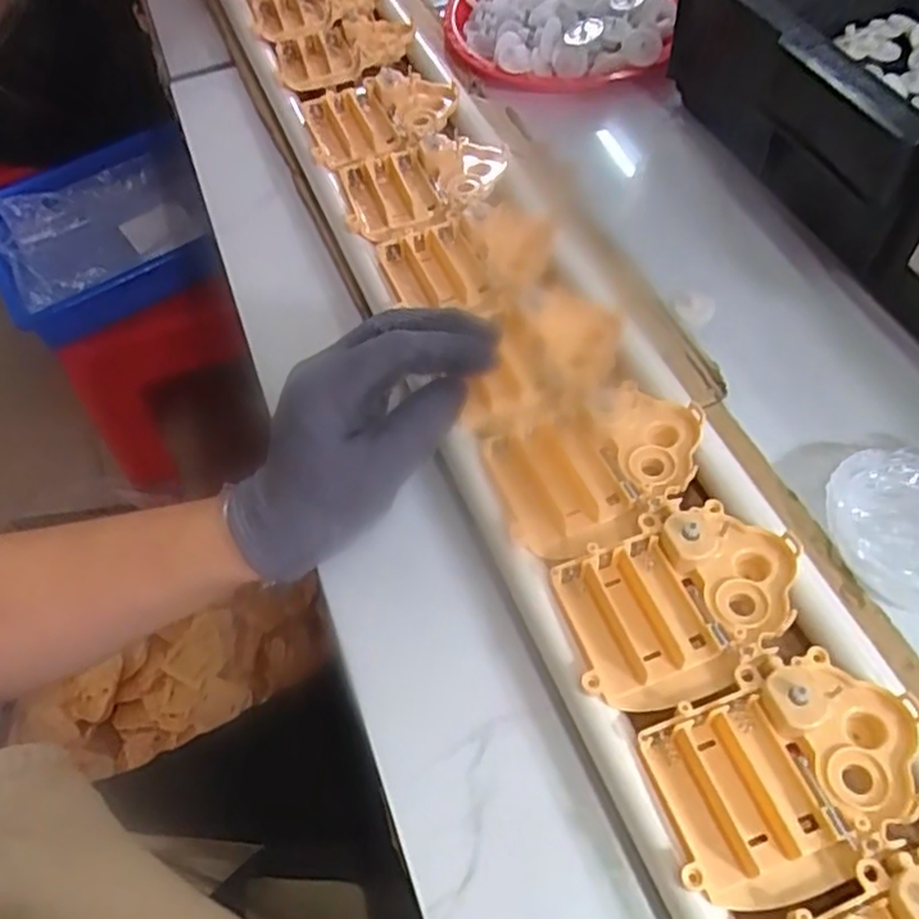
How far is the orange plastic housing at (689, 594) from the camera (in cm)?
31.2
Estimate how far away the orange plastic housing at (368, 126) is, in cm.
49.8
